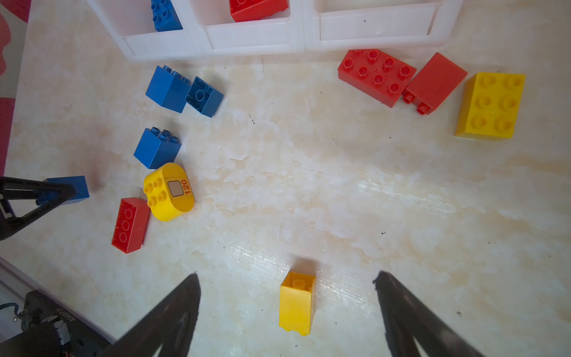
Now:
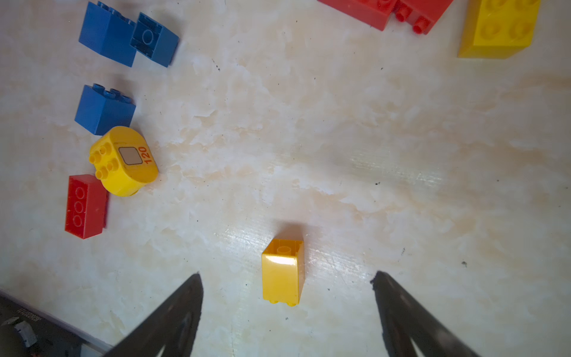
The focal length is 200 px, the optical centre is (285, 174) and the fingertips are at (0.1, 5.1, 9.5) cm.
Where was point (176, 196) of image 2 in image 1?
[207, 224]
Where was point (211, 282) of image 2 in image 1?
[231, 304]
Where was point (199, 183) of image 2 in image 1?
[228, 214]
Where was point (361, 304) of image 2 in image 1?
[365, 341]
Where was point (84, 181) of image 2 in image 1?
[133, 204]
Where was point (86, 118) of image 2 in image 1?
[143, 154]
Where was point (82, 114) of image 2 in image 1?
[140, 151]
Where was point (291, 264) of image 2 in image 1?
[305, 297]
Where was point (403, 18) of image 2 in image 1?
[408, 101]
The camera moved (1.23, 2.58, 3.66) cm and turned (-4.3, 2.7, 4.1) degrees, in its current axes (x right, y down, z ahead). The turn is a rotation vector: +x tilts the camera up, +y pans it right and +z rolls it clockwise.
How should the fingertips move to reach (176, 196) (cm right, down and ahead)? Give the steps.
In image 1: (207, 224)
Lens distortion: small
Without the rotation = (207, 224) rotated by (4.3, -2.7, -4.1) degrees = (201, 215)
Shift in x = 201 - 176 = 25 px
Pixels from centre = 201 - 285 = -84 px
Depth = (focal length * move right - pixels from centre * move ahead) / shift = (200 * 1.23 - (-84) * 3.66) / 25 = (246 - (-307.44)) / 25 = 553.44 / 25 = 22.1 cm
Right of the camera = (x - centre x) * depth / focal length = (176 - 285) * 22.1 / 200 = -12.0 cm
Down from the camera = (y - centre y) * depth / focal length = (196 - 174) * 22.1 / 200 = 2.4 cm
Offset = (right, down, depth) - fingertips = (-12.0, 2.4, 22.1) - (0.1, 5.1, 9.5) = (-12.1, -2.7, 12.6) cm
Would closing now pinch that exact spot? no
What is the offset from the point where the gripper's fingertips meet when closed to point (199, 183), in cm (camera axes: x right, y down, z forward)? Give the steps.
In image 1: (228, 214)
Lens distortion: small
Without the rotation = (228, 214) rotated by (4.3, -2.7, -4.1) degrees = (221, 203)
Shift in x = 221 - 199 = 22 px
Pixels from centre = 221 - 285 = -64 px
Depth = (focal length * move right - pixels from centre * move ahead) / shift = (200 * 1.23 - (-64) * 3.66) / 22 = (246 - (-234.24)) / 22 = 480.24 / 22 = 21.8 cm
Right of the camera = (x - centre x) * depth / focal length = (199 - 285) * 21.8 / 200 = -9.4 cm
Down from the camera = (y - centre y) * depth / focal length = (183 - 174) * 21.8 / 200 = 1.0 cm
Offset = (right, down, depth) - fingertips = (-9.4, 1.0, 21.8) - (0.1, 5.1, 9.5) = (-9.5, -4.1, 12.3) cm
Would closing now pinch that exact spot? no
